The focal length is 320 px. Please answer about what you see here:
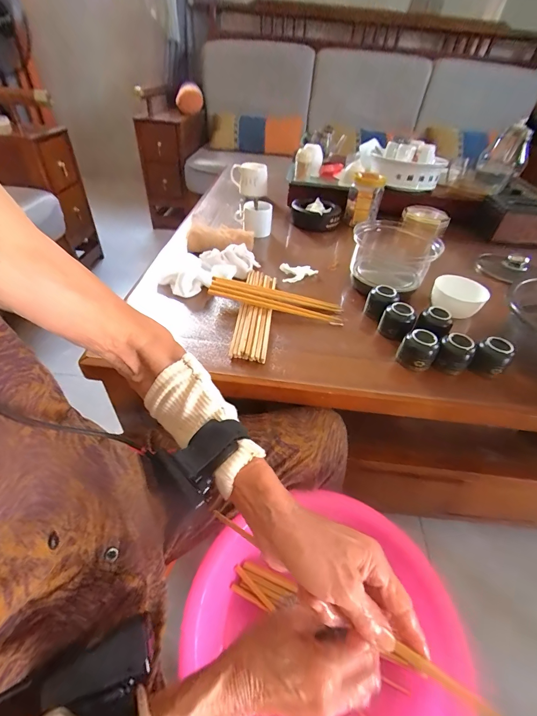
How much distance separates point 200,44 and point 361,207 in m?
1.760

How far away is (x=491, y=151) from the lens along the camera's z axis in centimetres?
121.2

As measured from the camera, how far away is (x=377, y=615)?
0.230 m

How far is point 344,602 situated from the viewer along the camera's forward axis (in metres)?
0.216

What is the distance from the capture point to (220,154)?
1835mm

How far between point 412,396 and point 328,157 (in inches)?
40.81

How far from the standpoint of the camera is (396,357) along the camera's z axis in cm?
51.6

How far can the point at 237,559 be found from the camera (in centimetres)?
45.1

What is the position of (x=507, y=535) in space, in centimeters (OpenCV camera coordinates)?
(58.1, 43.2, 78.2)

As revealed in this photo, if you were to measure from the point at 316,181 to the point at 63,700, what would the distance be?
119.0cm

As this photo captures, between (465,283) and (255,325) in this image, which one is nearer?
(255,325)

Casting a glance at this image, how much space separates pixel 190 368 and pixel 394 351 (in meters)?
0.360

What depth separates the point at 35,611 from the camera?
245 millimetres

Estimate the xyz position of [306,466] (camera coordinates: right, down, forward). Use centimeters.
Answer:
(5.2, 14.8, 43.8)

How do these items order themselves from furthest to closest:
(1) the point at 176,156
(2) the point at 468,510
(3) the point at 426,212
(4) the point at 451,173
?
(1) the point at 176,156, (4) the point at 451,173, (3) the point at 426,212, (2) the point at 468,510

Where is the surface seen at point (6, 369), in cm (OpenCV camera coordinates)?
(-20.0, 0.8, 24.5)

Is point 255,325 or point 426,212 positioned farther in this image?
point 426,212

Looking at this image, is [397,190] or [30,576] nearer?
[30,576]

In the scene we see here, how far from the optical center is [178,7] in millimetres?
1804

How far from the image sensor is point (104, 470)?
0.319 metres

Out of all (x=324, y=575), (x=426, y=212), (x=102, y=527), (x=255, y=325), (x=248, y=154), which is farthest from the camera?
(x=248, y=154)

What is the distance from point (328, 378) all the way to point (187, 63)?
7.468 feet

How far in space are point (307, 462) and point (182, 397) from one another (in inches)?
8.74
